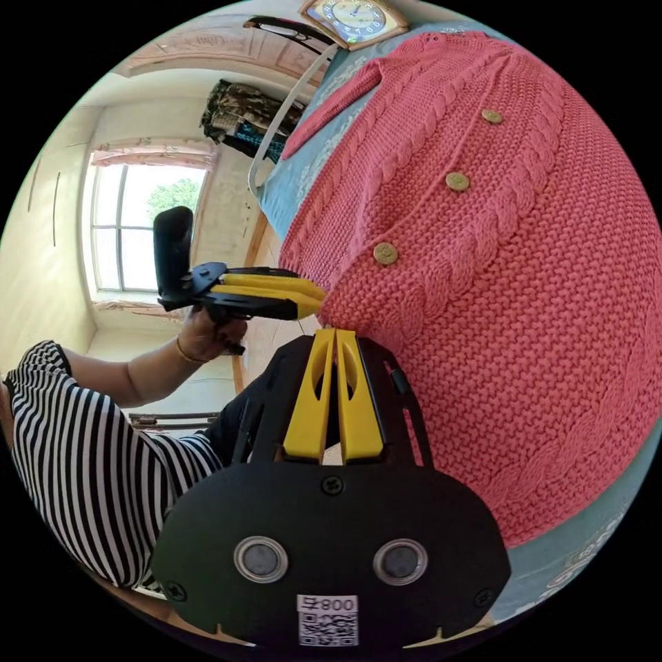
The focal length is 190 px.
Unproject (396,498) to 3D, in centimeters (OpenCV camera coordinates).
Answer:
(1.7, 4.5, 4.0)

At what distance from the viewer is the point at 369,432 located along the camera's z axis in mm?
65

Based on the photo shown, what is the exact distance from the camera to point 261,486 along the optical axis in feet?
0.140

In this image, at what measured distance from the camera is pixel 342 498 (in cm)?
4.1

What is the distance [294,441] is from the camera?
0.061 m

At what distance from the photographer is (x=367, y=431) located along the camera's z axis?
0.066 meters

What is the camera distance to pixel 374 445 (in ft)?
0.202

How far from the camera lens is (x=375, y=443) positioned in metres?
0.062

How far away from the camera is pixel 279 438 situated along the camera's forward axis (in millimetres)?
61

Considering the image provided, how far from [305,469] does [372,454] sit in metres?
0.025

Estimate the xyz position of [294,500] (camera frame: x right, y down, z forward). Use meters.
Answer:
(-0.011, 0.044, 0.040)

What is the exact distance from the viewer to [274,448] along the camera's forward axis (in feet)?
0.192

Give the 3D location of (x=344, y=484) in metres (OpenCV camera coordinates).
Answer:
(0.003, 0.041, 0.045)

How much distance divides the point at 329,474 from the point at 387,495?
0.69 inches
